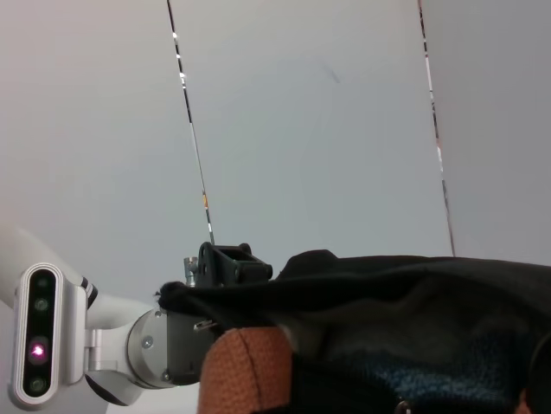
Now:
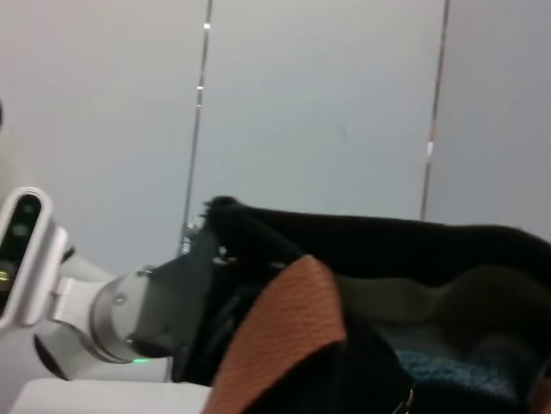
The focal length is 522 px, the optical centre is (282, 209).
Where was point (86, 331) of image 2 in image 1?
[126, 372]
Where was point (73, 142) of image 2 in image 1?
[81, 169]
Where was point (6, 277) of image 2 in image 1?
[43, 350]
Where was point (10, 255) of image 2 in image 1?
[40, 330]
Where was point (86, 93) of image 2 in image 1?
[77, 120]
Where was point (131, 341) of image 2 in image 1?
[168, 376]
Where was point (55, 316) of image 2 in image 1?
[96, 367]
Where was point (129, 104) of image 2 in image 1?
[120, 117]
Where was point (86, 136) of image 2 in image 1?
[90, 160]
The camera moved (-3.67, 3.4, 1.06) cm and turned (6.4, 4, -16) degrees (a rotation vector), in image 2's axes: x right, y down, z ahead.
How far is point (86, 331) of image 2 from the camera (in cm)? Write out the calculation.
In image 1: (126, 372)
Lens distortion: small
Corrected for the turn = (126, 372) rotated by (-6.4, -4, 16) degrees = (29, 384)
Disparity in x = 29 − 86 = -57 px
Pixels from centre = 29 − 282 = -253 px
Depth = (focal length × move right − pixels from centre × move ahead) ÷ disparity = (522 × (-3.67) − (-253) × 1.06) ÷ (-57) = (-1915.74 − (-268.18)) ÷ (-57) = -1647.56 ÷ (-57) = 28.9 cm
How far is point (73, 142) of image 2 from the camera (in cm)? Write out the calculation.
In image 1: (81, 169)
Lens distortion: small
Corrected for the turn = (81, 169) rotated by (-6.4, -4, 16) degrees = (52, 166)
Disparity in y = 166 − 142 = 24 px
Pixels from centre = 166 − 209 = -43 px
Depth = (focal length × move down − pixels from centre × move ahead) ÷ disparity = (522 × 3.4 − (-43) × 1.06) ÷ 24 = (1774.8 − (-45.58)) ÷ 24 = 1820.38 ÷ 24 = 75.8 cm
